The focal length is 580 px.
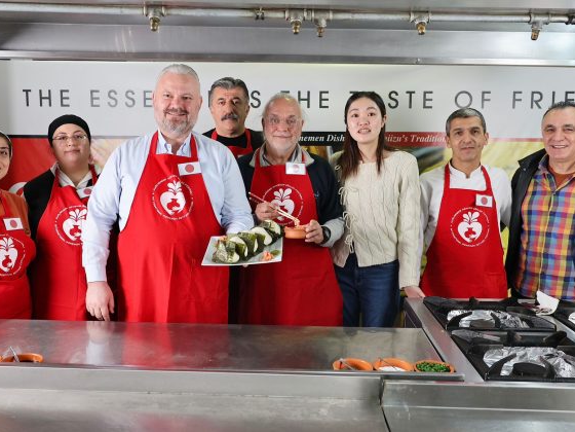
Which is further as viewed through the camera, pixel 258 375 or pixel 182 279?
pixel 182 279

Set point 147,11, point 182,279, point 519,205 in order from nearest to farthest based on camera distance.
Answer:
point 147,11 < point 182,279 < point 519,205

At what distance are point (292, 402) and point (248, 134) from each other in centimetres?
206

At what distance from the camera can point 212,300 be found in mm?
2488

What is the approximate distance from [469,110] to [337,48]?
2.69 ft

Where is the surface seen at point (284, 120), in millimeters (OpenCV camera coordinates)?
(-13, -473, 2889)

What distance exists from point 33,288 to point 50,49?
1.16 m

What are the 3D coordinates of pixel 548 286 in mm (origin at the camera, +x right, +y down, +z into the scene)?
(1280, 344, 2838)

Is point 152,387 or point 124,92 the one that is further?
point 124,92

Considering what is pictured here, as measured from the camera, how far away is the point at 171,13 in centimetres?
176

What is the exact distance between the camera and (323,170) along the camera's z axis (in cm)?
296

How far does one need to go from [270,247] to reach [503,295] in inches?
53.4

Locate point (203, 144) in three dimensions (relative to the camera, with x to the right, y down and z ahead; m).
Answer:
(-0.38, -0.32, 2.64)

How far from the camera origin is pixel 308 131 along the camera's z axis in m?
3.28

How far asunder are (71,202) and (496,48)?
2.28m

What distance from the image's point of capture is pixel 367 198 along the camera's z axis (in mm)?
2912

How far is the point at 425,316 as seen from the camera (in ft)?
6.36

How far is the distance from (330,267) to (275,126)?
0.76 m

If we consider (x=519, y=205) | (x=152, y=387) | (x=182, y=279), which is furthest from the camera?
(x=519, y=205)

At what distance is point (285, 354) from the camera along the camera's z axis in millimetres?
1610

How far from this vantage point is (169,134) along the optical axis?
8.37 ft

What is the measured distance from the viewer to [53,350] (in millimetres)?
1631

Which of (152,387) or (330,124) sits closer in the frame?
(152,387)
